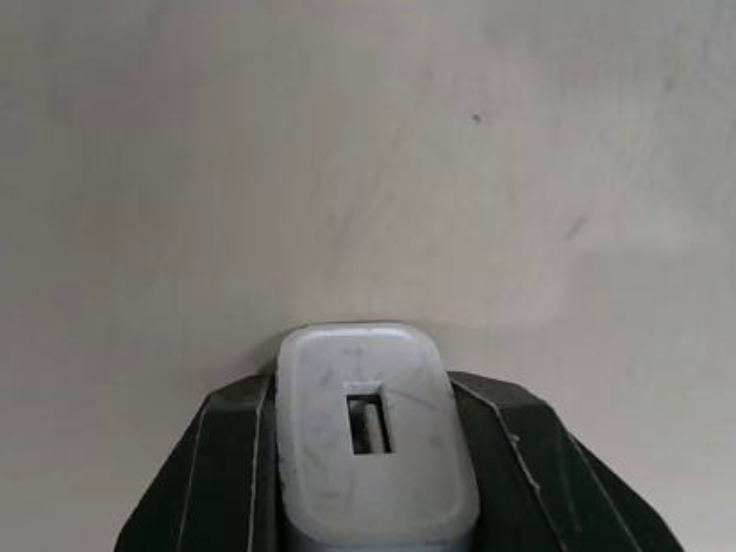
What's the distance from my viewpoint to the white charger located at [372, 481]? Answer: About 79 mm.
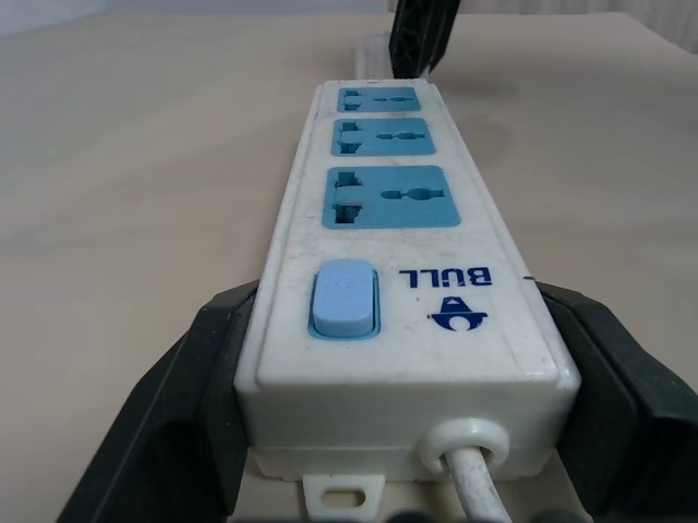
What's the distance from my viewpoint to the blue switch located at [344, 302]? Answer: About 75 mm.
